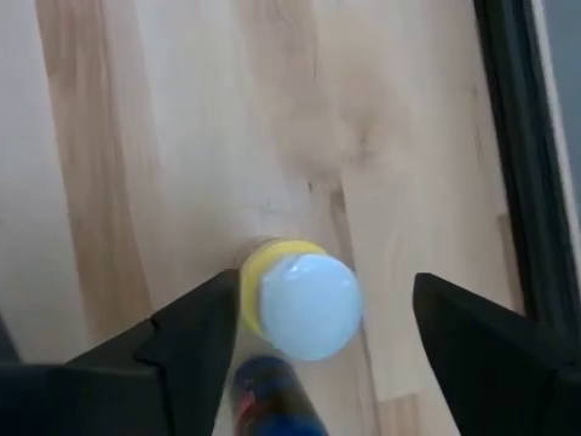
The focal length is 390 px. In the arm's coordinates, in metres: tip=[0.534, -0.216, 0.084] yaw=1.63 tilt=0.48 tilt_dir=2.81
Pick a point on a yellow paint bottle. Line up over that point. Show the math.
Yellow paint bottle: pixel (298, 300)
Where the gripper would land: (331, 286)
Offset right in the image ≈ -0.013 m
Offset up in the image ≈ -0.002 m
Image right, in the arm's axes = (cos(yaw), sin(yaw)) = (cos(1.63), sin(1.63)) = (-0.059, 0.998)
Image up, in the arm's axes = (-sin(yaw), cos(yaw)) = (-0.998, -0.059)
Move = offset right × image right + offset up × image up = -0.013 × (-0.059, 0.998) + (-0.002) × (-0.998, -0.059) = (0.003, -0.013) m
Goal = tip + move = (0.534, -0.216) + (0.003, -0.013) = (0.537, -0.229) m
Distance to move = √(0.003² + (-0.013)²) = 0.013 m
Lined up to begin with (within 0.02 m)? 0.013 < 0.02, so yes
